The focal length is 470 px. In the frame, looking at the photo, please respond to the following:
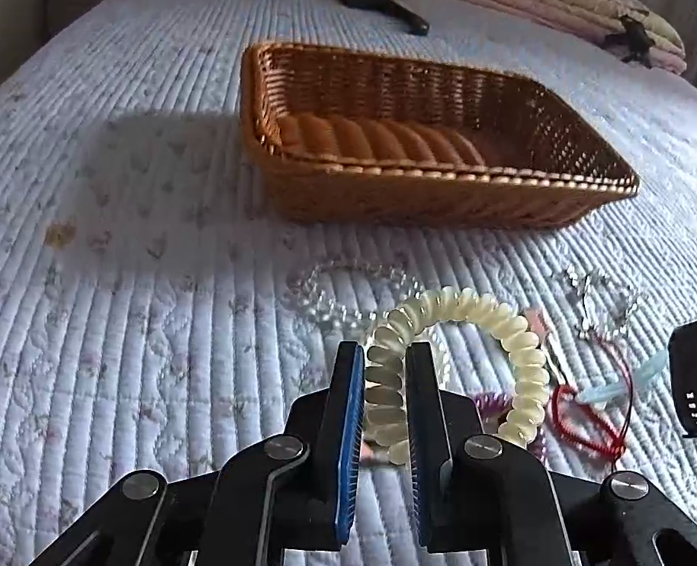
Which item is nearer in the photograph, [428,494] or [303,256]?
[428,494]

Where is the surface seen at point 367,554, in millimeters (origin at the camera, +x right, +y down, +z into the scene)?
(6, 110, 167)

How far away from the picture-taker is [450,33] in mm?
740

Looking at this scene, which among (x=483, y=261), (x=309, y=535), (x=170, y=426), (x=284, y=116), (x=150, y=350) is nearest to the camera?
(x=309, y=535)

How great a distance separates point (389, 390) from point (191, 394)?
0.117 m

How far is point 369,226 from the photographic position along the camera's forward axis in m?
0.306

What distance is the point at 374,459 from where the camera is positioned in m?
0.197

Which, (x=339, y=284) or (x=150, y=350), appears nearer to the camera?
(x=150, y=350)

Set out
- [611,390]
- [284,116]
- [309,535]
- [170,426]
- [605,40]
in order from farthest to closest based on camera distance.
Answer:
[605,40] → [284,116] → [611,390] → [170,426] → [309,535]

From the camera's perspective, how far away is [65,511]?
0.490 ft

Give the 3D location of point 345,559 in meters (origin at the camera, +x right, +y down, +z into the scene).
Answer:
(-0.004, 0.110, 0.165)

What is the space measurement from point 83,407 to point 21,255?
11.1cm

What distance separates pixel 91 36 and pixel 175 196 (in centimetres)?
36.2

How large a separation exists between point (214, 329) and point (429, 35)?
65.9 centimetres

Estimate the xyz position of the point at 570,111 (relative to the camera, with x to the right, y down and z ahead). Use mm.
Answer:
(200, -152, 371)

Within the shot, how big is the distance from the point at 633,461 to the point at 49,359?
11.97 inches

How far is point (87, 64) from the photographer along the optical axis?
406 millimetres

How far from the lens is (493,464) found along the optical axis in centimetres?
7.2

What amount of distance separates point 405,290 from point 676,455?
0.645 feet

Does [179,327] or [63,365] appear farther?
[179,327]

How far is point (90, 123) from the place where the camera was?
328mm

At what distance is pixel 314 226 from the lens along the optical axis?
0.297m

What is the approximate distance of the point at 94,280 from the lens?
231 millimetres
